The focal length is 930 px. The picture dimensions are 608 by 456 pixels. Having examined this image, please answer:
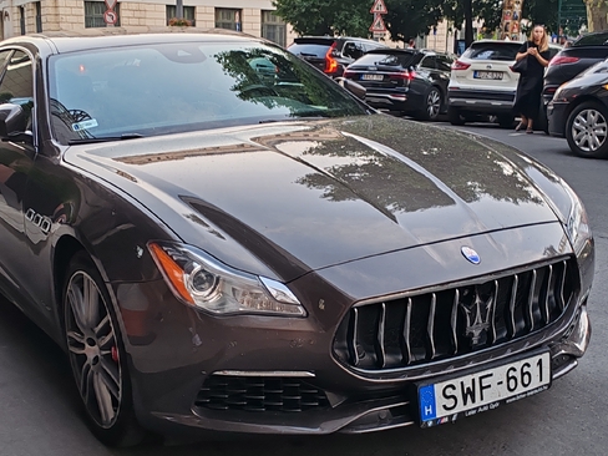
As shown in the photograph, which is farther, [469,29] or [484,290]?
[469,29]

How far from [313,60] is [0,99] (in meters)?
16.4

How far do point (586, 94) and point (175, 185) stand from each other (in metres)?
8.31

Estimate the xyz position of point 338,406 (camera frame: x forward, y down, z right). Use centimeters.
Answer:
(280, 54, 10)

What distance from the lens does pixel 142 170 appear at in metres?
3.36

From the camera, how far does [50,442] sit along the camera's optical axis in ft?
10.8

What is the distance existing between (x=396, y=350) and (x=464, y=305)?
26 cm

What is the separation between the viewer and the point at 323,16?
37875 millimetres

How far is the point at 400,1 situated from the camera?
108 feet

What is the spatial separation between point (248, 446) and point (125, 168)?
1095 mm

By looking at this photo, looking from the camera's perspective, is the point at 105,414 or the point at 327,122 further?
the point at 327,122

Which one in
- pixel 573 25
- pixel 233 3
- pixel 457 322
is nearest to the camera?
pixel 457 322

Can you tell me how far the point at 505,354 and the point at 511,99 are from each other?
524 inches

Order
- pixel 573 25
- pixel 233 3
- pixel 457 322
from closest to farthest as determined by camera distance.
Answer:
pixel 457 322 → pixel 573 25 → pixel 233 3

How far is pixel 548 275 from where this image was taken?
3144mm

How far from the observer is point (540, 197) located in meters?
3.45

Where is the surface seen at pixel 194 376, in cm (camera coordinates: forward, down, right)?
(278, 45, -33)

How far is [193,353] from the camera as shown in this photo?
2755 millimetres

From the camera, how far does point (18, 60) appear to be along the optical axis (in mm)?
4544

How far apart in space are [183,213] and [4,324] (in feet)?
6.96

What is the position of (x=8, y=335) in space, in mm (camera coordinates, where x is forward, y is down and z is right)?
(4507, 526, -1445)

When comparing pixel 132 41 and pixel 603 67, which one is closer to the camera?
pixel 132 41

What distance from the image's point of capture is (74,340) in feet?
11.2
